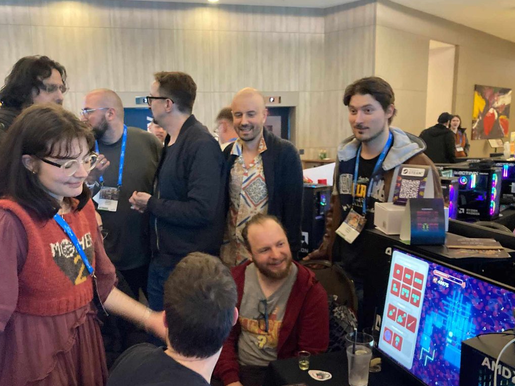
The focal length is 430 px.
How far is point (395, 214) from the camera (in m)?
1.44
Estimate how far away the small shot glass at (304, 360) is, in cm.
142.1
